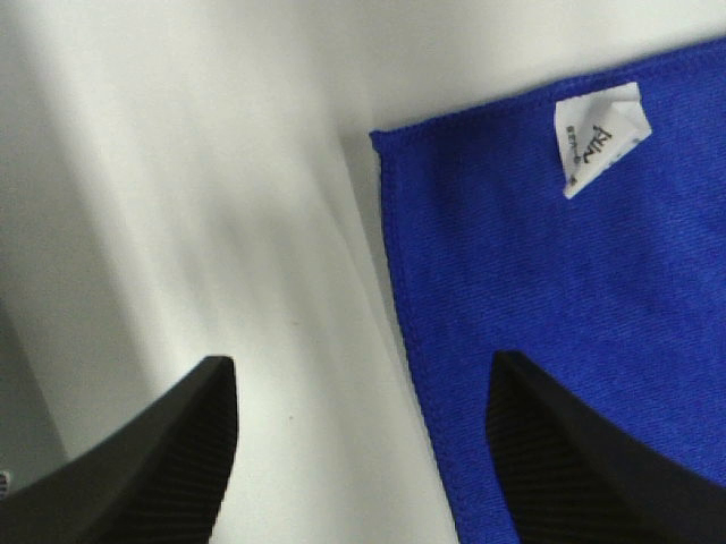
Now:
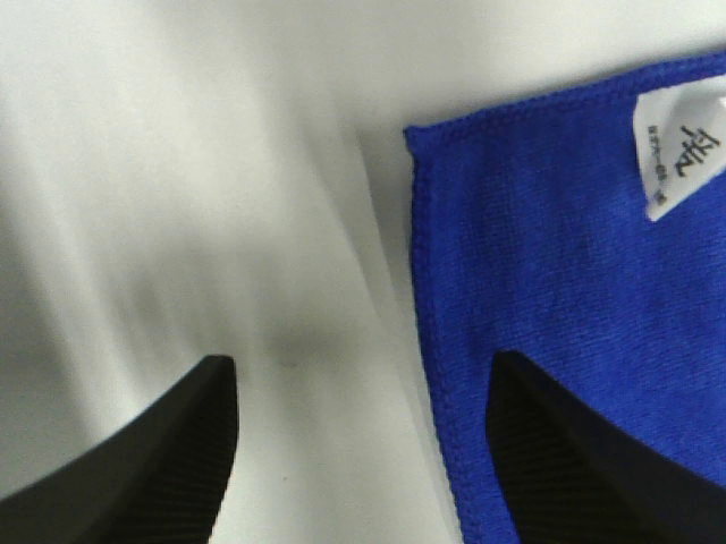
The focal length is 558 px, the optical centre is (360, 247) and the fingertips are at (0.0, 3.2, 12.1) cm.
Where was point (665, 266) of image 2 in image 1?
[589, 238]
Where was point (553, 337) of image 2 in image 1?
[501, 296]
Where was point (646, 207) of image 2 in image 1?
[563, 189]
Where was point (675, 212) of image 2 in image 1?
[587, 192]
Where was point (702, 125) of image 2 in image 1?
[601, 123]
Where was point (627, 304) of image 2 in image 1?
[561, 268]
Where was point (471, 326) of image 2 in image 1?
[435, 289]
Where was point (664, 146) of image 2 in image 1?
[579, 142]
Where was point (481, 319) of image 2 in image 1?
[443, 283]
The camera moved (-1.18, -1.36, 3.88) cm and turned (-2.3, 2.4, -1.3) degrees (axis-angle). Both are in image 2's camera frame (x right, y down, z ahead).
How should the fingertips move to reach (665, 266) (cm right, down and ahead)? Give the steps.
Match in image 1: (589, 238)
Lens distortion: small
With the camera's turn undone = (589, 238) rotated by (2.3, -2.4, 1.3) degrees = (563, 221)
Shift in x = 563 - 665 = -102 px
Pixels from centre = 563 - 360 = 203 px
Depth = (focal length · move right - pixels from centre · move ahead) / shift = (558 · (-1.18) - 203 · 3.88) / (-102) = (-658.44 - 787.64) / (-102) = -1446.08 / (-102) = 14.2 cm
Right of the camera = (x - centre x) · depth / focal length = (665 - 360) · 14.2 / 558 = 7.8 cm
Down from the camera = (y - centre y) · depth / focal length = (266 - 247) · 14.2 / 558 = 0.5 cm
Offset = (right, down, depth) - fingertips = (7.8, 0.5, 14.2) - (0.0, 3.2, 12.1) = (7.8, -2.7, 2.1) cm
Between the fingers? no
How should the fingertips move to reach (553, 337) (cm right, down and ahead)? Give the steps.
Match in image 1: (501, 296)
Lens distortion: small
With the camera's turn undone = (501, 296) rotated by (2.3, -2.4, 1.3) degrees = (475, 276)
Shift in x = 475 - 553 = -78 px
Pixels from centre = 475 - 360 = 115 px
Depth = (focal length · move right - pixels from centre · move ahead) / shift = (558 · (-1.18) - 115 · 3.88) / (-78) = (-658.44 - 446.2) / (-78) = -1104.64 / (-78) = 14.2 cm
Right of the camera = (x - centre x) · depth / focal length = (553 - 360) · 14.2 / 558 = 4.9 cm
Down from the camera = (y - centre y) · depth / focal length = (337 - 247) · 14.2 / 558 = 2.3 cm
Offset = (right, down, depth) - fingertips = (4.9, 2.3, 14.2) - (0.0, 3.2, 12.1) = (4.9, -0.9, 2.1) cm
Between the fingers? no
